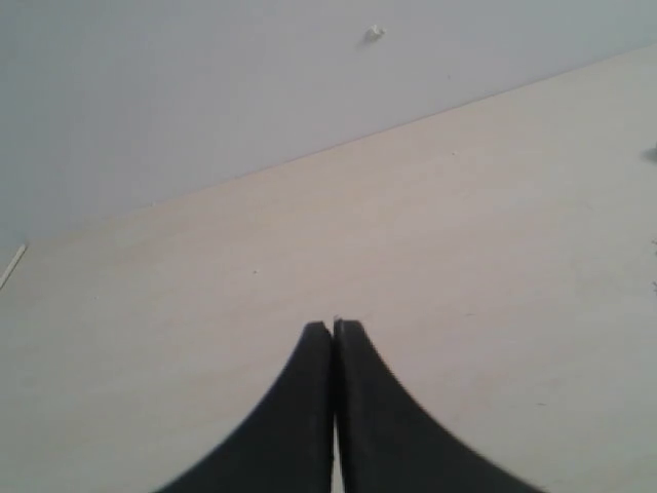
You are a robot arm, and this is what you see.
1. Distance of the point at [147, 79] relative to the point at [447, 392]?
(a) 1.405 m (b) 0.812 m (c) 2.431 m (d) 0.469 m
d
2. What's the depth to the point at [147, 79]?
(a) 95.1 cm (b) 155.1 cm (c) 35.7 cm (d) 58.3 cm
d
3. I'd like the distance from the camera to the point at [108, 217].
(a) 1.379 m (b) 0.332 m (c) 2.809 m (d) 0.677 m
d
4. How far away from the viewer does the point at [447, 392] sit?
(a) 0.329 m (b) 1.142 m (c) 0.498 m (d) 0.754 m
a
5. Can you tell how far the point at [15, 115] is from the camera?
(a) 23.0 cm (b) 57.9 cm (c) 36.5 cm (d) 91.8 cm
b
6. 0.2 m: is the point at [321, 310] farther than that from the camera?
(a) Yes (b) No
a
